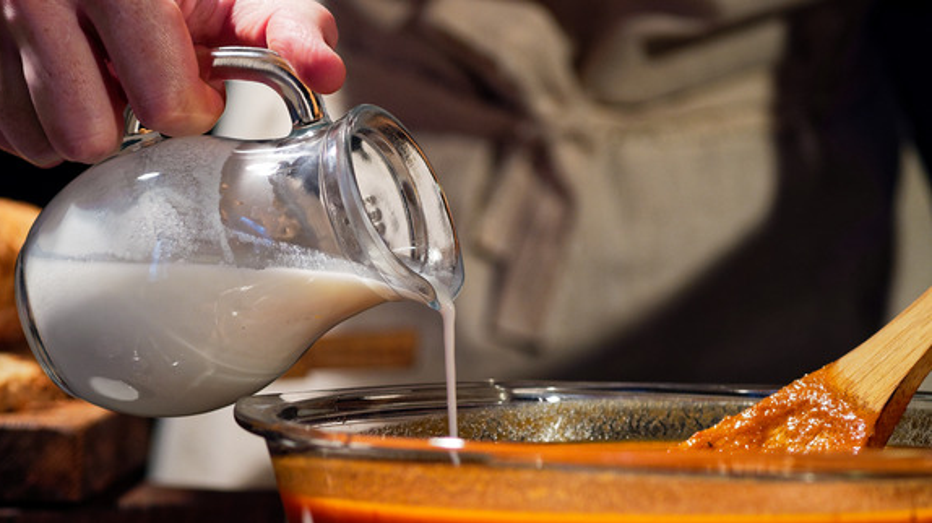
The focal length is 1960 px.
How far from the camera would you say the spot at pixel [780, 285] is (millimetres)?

1030 mm

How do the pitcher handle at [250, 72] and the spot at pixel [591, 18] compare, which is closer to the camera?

The pitcher handle at [250, 72]

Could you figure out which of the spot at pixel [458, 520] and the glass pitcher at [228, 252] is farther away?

The glass pitcher at [228, 252]

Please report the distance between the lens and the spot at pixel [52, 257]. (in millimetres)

547 mm

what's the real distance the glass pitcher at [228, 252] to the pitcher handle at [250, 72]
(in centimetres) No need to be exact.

6 cm

